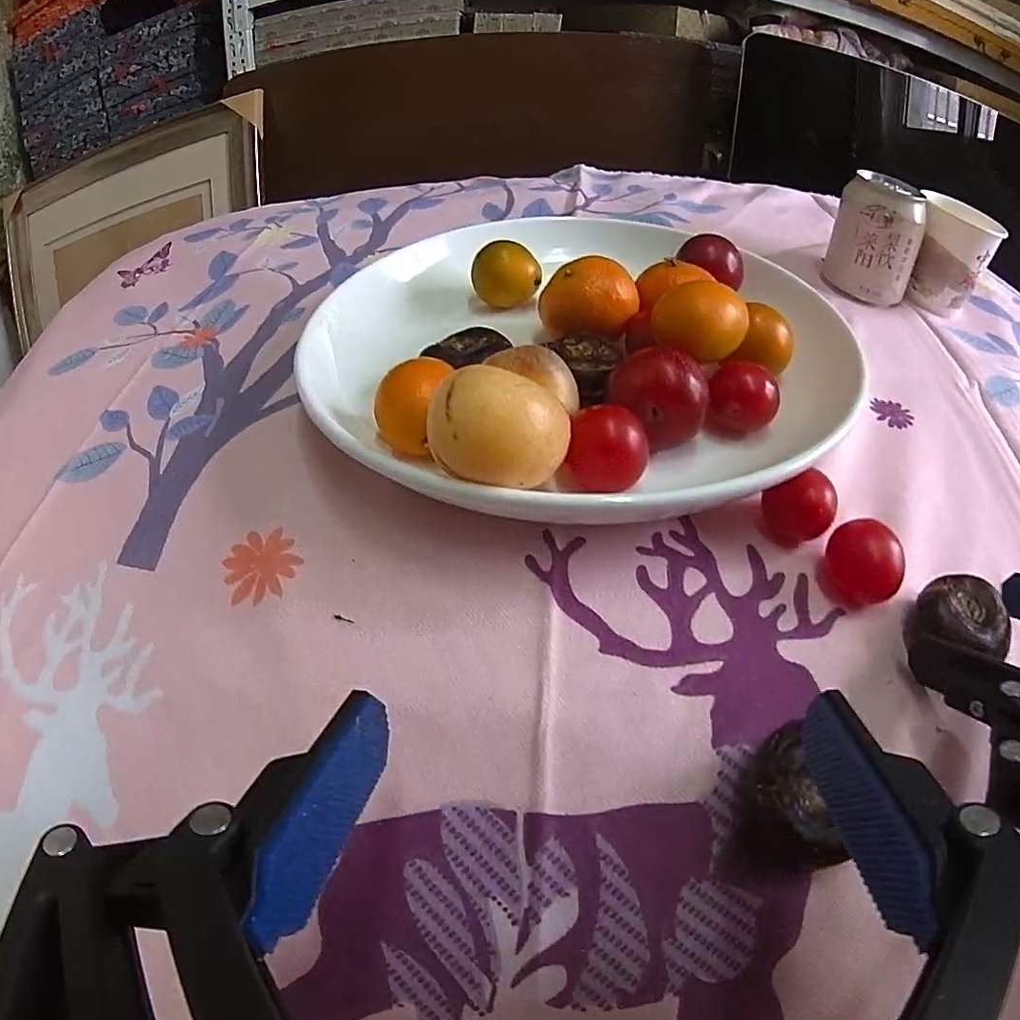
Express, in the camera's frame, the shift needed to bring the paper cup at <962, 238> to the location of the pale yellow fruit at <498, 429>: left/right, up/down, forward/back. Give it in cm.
left: 28.4cm, down: 18.2cm, back: 15.4cm
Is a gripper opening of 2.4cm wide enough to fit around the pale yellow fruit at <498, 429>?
no
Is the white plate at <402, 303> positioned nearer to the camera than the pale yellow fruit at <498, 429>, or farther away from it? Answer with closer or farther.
farther
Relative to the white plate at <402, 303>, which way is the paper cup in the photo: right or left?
right
